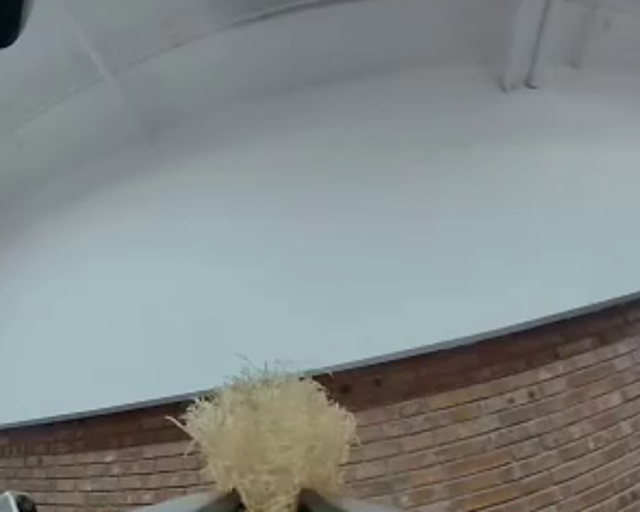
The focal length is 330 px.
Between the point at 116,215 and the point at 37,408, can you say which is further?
the point at 116,215

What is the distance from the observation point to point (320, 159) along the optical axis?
1.609m

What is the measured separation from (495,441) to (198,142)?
2.023 meters

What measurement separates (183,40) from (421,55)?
144.8 cm

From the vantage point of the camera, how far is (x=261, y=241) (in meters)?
1.346

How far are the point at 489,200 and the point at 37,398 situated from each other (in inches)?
83.90

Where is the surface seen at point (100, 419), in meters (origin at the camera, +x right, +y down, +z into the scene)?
(-0.927, 0.665, 1.072)

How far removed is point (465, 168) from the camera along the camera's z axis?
1.506 m

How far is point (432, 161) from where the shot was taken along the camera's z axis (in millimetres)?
1543

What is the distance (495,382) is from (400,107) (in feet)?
4.847

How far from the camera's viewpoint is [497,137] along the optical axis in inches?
64.18

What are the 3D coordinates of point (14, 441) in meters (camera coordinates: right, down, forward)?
(-1.497, 0.841, 1.006)

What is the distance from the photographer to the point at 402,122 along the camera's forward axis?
1738mm

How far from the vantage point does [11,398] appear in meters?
1.005

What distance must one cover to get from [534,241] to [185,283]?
1.414 metres

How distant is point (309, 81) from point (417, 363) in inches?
70.36

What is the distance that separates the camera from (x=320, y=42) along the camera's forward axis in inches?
73.86

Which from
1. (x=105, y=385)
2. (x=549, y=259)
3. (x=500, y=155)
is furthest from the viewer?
(x=500, y=155)

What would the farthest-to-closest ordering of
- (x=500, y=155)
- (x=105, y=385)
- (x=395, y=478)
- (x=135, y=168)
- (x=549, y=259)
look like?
(x=135, y=168), (x=500, y=155), (x=549, y=259), (x=105, y=385), (x=395, y=478)

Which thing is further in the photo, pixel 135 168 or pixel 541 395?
pixel 135 168

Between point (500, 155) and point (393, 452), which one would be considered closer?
point (393, 452)

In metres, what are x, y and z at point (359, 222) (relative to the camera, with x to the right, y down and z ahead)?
(0.158, -0.137, 1.357)

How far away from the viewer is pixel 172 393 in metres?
0.993
